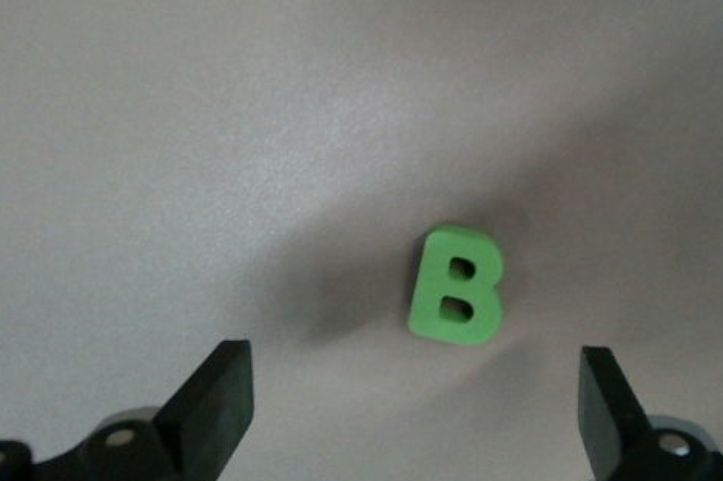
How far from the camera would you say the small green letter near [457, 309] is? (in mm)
Around 171 mm

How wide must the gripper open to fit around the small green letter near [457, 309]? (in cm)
Around 2.2 cm

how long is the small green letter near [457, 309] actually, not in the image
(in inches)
Around 1.3 in

